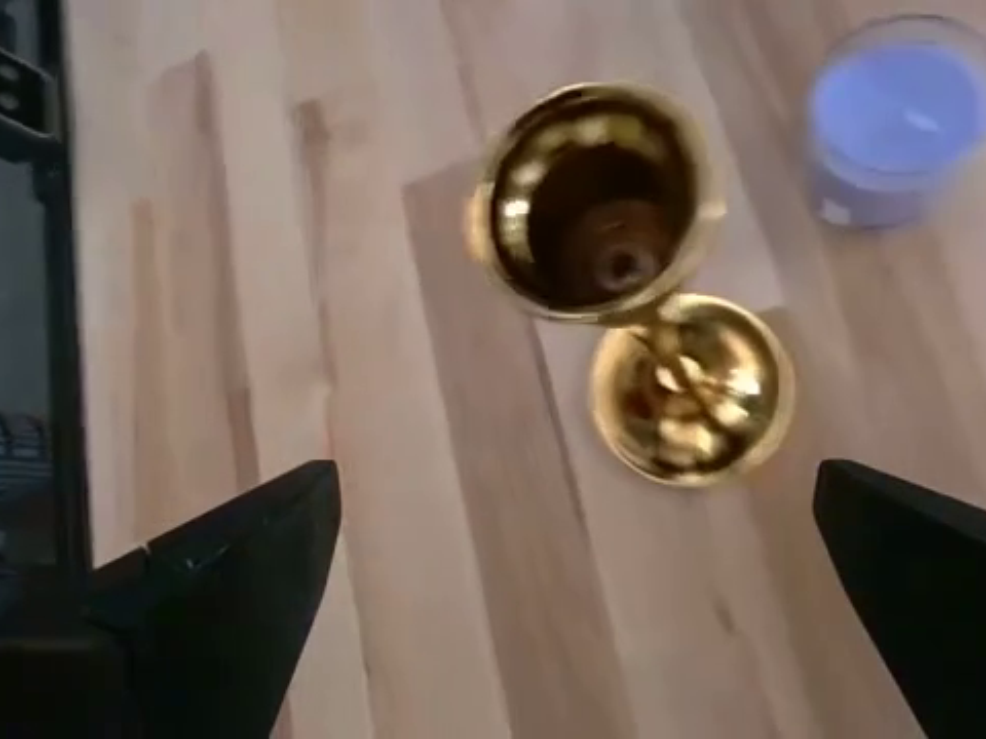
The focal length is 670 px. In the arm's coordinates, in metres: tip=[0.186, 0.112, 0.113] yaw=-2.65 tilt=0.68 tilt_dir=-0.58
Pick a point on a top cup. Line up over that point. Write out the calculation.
Top cup: pixel (590, 200)
Where the gripper would land: (695, 506)
Gap right in the image ≈ 0.006 m, ignoring height (the point only appears left of the landing spot because of the viewpoint)
Gap up in the image ≈ 0.043 m
Image right, in the arm's axes = (cos(yaw), sin(yaw)) = (cos(-2.65), sin(-2.65)) = (-0.882, -0.472)
Image up, in the arm's axes = (-sin(yaw), cos(yaw)) = (0.472, -0.882)
Move = gap right · image right + gap up · image up = 0.006 · (-0.882, -0.472) + 0.043 · (0.472, -0.882) = (0.015, -0.041) m
New position = tip + move = (0.186, 0.112) + (0.015, -0.041) = (0.201, 0.071) m
Length of the move = √(0.015² + (-0.041)²) = 0.044 m
Already lined up (within 0.02 m)? 0.044 ≥ 0.02, so no
